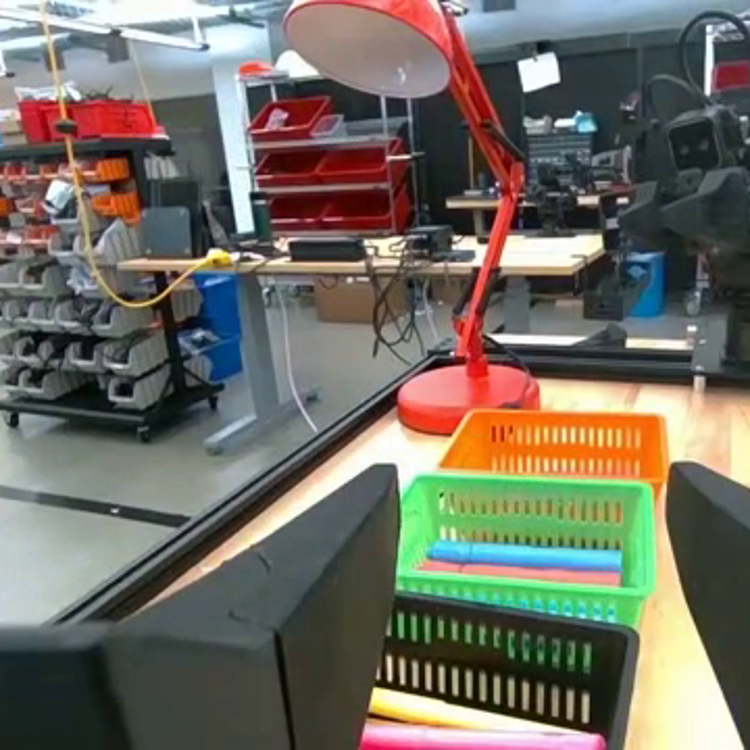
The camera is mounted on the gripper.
Tell me the horizontal and vertical moves to align the end effector with the yellow marker at column 405, row 707. [centimetres] Positive means right and up. -> [-4.4, -18.6]
Along the direction of approach, how far does the orange bin at column 511, row 440 lie ahead of the tips? [centimetres] -> 39.0
In the direction the gripper is pointing, how far off is the yellow marker at column 405, row 707? [centimetres] -> 13.7
